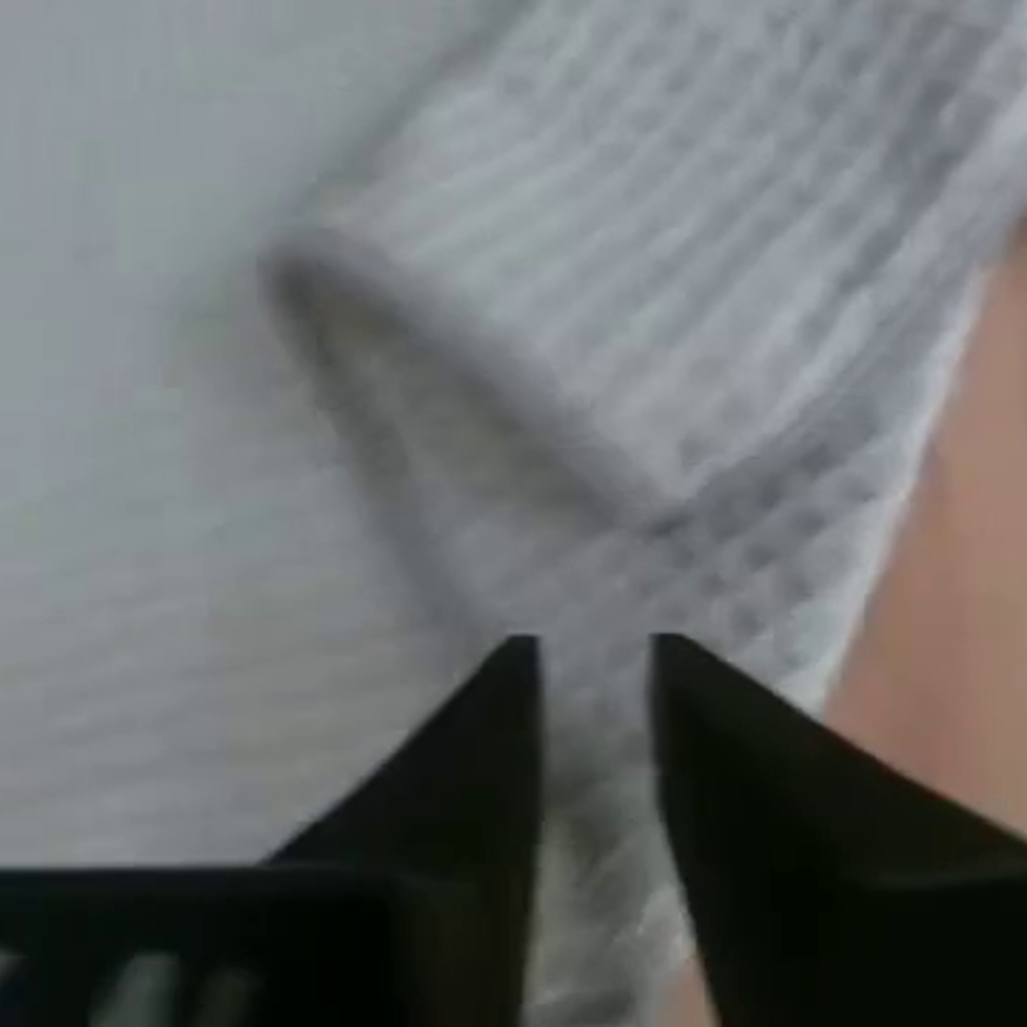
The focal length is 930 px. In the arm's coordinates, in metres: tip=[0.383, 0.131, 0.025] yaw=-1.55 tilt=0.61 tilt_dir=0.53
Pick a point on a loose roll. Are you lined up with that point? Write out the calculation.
Loose roll: at (731, 286)
Spot straight below the gripper: (632, 674)
Offset right in the image ~ 0.016 m
Offset up in the image ~ 0.053 m
Image right, in the arm's axes = (cos(yaw), sin(yaw)) = (cos(-1.55), sin(-1.55)) = (0.021, -1.000)
Image up, in the arm's axes = (-sin(yaw), cos(yaw)) = (1.000, 0.021)
Move = offset right * image right + offset up * image up = 0.016 * (0.021, -1.000) + 0.053 * (1.000, 0.021) = (0.053, -0.015) m
Target = tip + move = (0.383, 0.131) + (0.053, -0.015) = (0.436, 0.116) m
Length of the move = sqrt(0.053**2 + (-0.015)**2) = 0.055 m
Lined up (within 0.02 m)? 0.055 >= 0.02, so no
